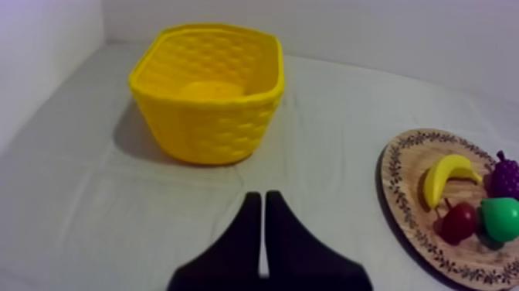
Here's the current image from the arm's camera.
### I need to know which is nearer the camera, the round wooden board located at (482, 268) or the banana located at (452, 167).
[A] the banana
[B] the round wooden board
[B]

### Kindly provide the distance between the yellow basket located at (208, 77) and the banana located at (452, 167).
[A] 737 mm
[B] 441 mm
[B]

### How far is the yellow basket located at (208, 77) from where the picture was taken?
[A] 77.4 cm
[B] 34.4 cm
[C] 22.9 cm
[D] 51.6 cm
[D]

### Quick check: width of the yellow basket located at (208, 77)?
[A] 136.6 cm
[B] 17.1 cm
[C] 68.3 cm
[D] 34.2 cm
[B]

